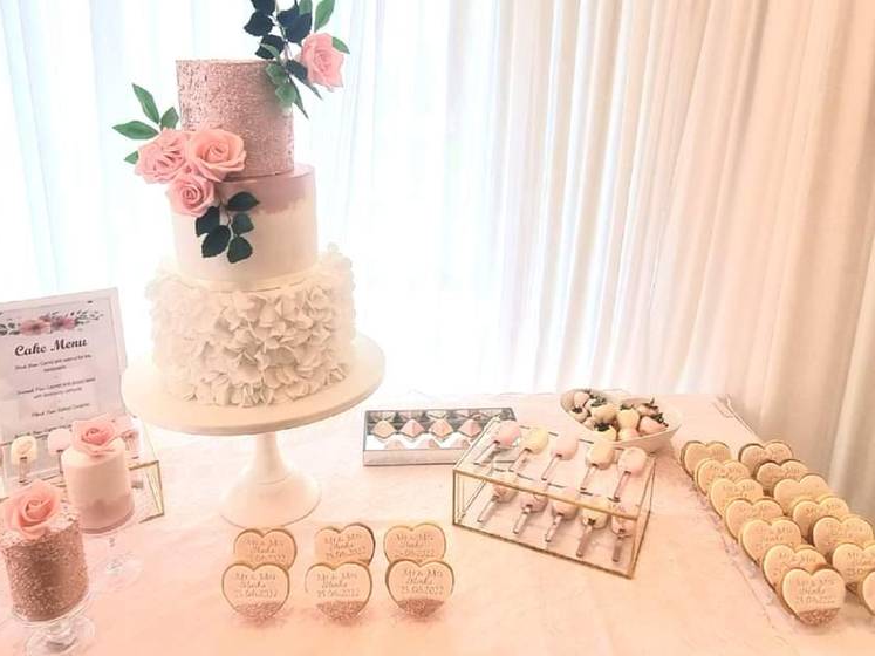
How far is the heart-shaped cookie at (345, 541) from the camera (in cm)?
105.0
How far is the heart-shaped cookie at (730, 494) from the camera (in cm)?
115.6
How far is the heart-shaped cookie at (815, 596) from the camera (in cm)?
93.8
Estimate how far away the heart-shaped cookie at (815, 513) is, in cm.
108.4
